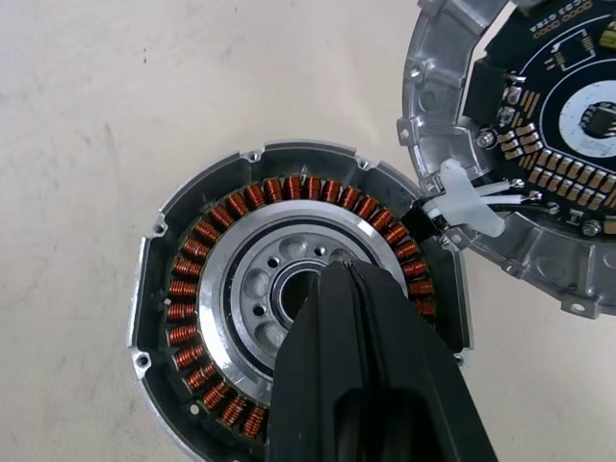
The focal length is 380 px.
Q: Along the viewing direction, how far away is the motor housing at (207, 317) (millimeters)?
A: About 103 millimeters
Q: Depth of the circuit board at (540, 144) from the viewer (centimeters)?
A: About 9.1 centimeters
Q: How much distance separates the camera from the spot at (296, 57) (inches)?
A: About 6.4 inches
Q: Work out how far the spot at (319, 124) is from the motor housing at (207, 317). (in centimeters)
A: About 8.9 centimeters
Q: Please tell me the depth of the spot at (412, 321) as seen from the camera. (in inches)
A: About 2.7 inches
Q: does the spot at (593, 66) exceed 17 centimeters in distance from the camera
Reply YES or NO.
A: NO
